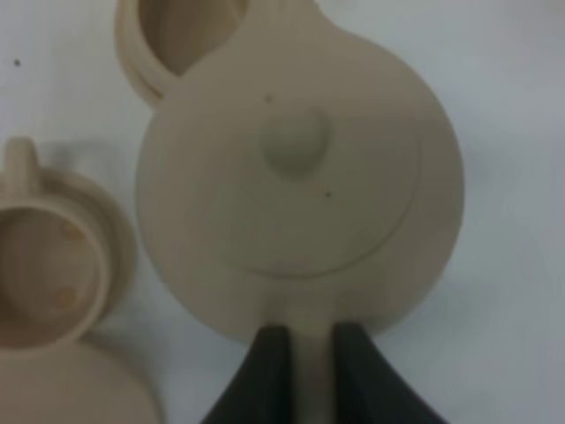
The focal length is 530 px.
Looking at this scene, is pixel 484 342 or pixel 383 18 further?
pixel 484 342

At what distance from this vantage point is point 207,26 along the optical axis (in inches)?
8.24

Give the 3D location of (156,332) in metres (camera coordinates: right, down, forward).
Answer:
(-0.055, 0.052, 0.237)

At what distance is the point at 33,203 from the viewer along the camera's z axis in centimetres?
17.6

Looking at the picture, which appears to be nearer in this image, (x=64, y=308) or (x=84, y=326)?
(x=84, y=326)

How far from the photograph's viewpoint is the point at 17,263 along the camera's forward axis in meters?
0.208

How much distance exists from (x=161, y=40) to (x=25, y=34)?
5.2 cm

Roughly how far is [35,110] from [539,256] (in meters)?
0.265

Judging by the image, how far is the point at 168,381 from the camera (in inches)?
9.48

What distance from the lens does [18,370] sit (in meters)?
0.213

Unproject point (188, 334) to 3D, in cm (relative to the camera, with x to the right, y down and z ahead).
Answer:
(-4.2, 5.4, 24.2)

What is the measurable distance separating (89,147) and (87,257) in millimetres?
45

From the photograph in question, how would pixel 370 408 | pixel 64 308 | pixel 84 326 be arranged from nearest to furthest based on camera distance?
pixel 370 408 < pixel 84 326 < pixel 64 308

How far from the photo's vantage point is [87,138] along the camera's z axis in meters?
0.219

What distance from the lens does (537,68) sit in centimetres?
28.9

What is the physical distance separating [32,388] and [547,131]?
0.283 m

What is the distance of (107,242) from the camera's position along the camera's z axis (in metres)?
0.204

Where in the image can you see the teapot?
[301,177]
